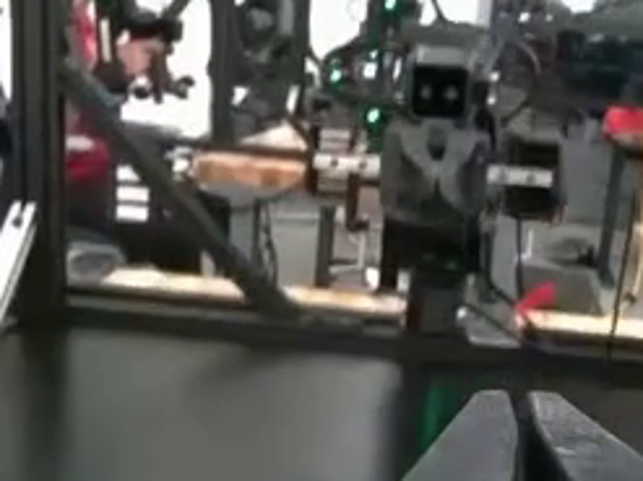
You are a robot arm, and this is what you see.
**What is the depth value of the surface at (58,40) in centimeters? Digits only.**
78.0

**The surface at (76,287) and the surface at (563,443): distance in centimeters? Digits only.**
84.9

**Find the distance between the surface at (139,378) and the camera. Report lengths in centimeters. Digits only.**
71.8

